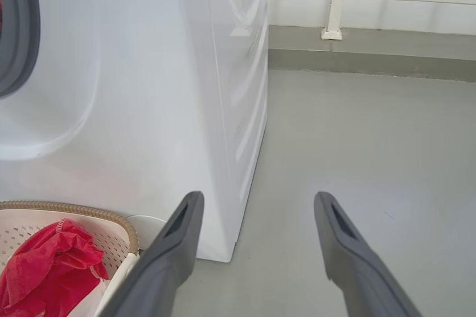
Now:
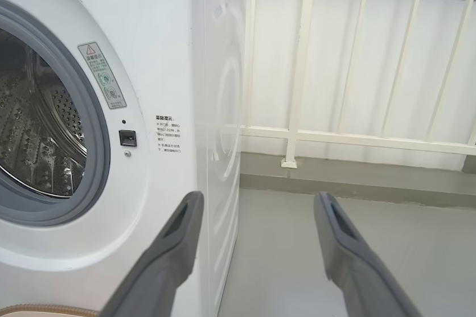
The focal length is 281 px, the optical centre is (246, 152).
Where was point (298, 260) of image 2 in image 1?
[341, 148]
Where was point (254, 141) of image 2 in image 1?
[286, 4]
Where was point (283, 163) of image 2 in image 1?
[324, 33]
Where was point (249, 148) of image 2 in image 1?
[279, 17]
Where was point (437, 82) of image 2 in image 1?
out of view
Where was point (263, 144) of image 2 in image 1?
[297, 10]
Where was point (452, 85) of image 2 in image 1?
out of view
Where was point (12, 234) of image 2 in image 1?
out of view
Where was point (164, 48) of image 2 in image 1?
out of view
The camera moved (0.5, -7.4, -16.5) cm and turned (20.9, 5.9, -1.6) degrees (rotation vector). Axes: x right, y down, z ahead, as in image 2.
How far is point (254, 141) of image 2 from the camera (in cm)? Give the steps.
In image 1: (286, 4)
Lens distortion: small
Without the rotation = (286, 4) rotated by (-20.9, -5.9, 1.6) degrees = (256, 120)
Disparity in y = 120 − 141 = -21 px
Pixels from centre = 120 − 152 = -32 px
Depth = (focal length × move down − pixels from centre × move ahead) / disparity = (281 × (-7.4) − (-32) × (-16.5)) / (-21) = (-2079.4 − 528) / (-21) = -2607.4 / (-21) = 124.2 cm
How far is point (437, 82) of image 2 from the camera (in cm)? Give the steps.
In image 1: out of view, so can't triangulate
Estimated depth ≈ 109.1 cm
